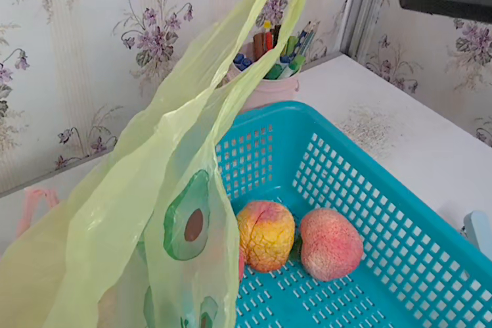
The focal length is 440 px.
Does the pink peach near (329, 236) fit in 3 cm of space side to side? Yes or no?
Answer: No
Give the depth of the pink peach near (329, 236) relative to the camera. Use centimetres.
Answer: 45.1 cm
